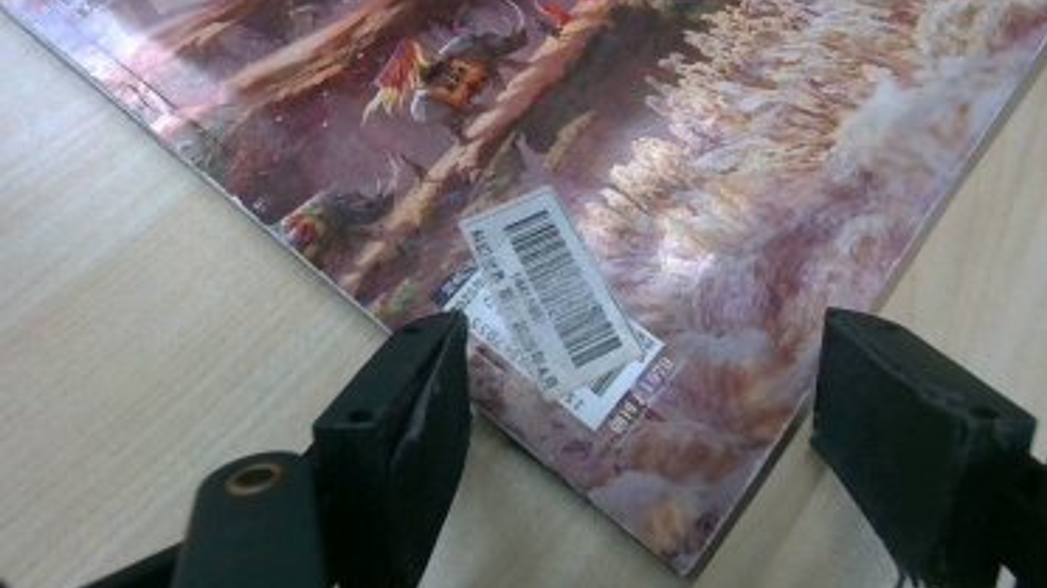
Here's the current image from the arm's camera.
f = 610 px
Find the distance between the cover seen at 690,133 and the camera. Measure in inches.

5.0 in

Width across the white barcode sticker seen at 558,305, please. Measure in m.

0.018 m

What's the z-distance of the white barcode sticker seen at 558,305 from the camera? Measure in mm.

104 mm

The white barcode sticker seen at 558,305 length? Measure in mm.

37 mm

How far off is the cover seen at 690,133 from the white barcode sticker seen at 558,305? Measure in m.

0.050 m

